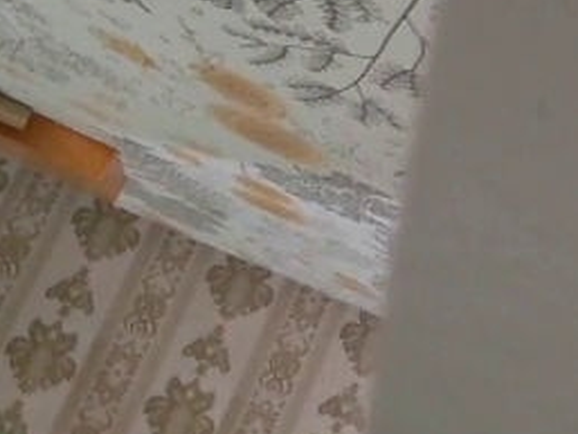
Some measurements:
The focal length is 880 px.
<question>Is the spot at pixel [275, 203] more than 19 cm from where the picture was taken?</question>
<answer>Yes</answer>
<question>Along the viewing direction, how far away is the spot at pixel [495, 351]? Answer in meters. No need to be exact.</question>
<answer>Depth: 0.07 m.</answer>
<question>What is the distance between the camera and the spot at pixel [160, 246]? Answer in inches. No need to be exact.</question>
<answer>35 in or so.</answer>
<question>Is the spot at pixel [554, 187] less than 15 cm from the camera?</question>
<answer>Yes</answer>
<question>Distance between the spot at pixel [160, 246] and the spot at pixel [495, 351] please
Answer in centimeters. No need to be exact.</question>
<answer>Estimated: 83 cm.</answer>
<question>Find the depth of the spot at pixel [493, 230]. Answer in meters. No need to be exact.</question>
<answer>Roughly 0.07 m.</answer>
